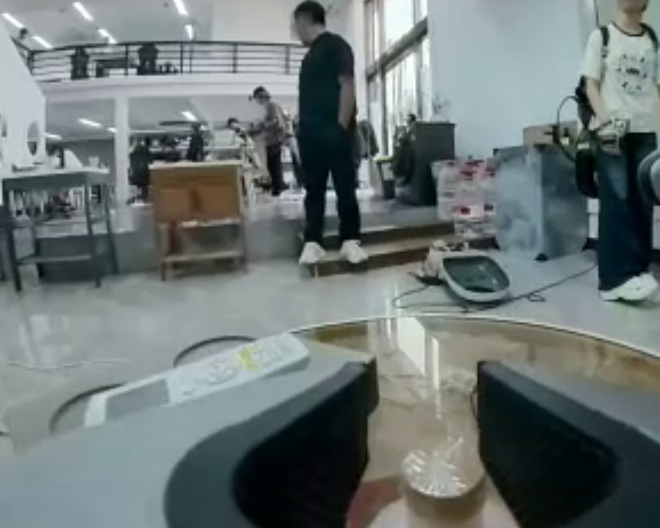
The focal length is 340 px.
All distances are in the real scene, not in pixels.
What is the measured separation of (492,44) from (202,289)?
328.2cm

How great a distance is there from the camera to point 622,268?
1.262 metres

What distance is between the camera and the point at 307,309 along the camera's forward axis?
5.805 feet

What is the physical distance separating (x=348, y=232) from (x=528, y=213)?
125.4 cm

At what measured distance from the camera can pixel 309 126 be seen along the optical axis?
78.68 inches

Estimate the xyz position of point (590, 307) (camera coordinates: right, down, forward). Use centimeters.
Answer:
(115.2, 24.3, 128.9)

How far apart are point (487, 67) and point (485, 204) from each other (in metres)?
1.515

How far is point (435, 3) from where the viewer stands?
134.48 inches

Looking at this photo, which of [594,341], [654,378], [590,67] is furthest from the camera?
[590,67]

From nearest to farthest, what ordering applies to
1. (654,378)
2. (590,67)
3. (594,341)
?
(654,378) → (594,341) → (590,67)

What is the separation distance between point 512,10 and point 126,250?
3846 millimetres

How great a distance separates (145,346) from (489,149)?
320.9 centimetres

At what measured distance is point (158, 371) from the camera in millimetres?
1286

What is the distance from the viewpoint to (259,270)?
2494 millimetres

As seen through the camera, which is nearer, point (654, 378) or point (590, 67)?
point (654, 378)

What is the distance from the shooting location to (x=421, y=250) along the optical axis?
7.782ft

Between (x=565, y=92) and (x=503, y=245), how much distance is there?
1.317m

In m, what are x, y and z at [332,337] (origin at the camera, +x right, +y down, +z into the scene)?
(0.002, 0.095, 0.458)

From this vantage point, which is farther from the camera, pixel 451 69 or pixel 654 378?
pixel 451 69

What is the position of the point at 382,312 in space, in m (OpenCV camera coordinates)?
(0.243, 0.231, 1.639)

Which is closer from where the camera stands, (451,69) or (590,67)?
(590,67)

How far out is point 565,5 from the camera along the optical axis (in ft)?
5.717

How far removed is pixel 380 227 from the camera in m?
2.707
